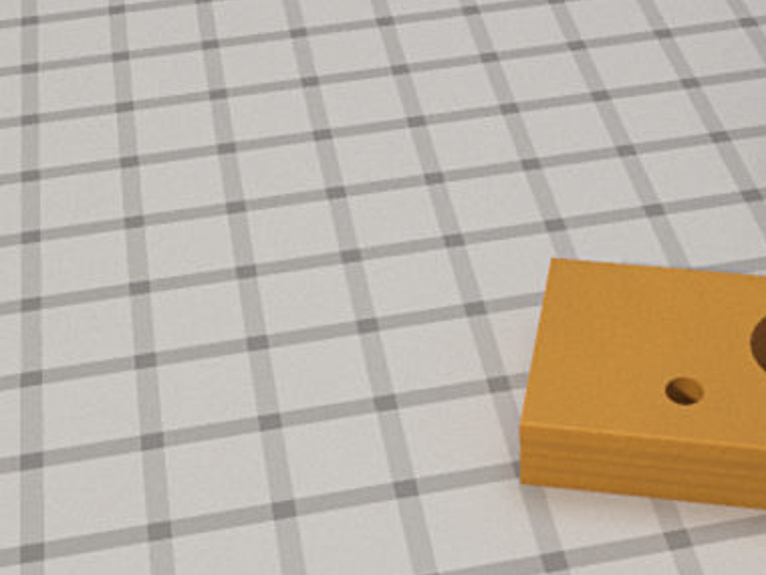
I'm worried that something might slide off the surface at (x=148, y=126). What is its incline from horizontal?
0 deg

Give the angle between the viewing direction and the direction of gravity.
49 deg

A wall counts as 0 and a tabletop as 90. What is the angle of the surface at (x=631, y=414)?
90 deg

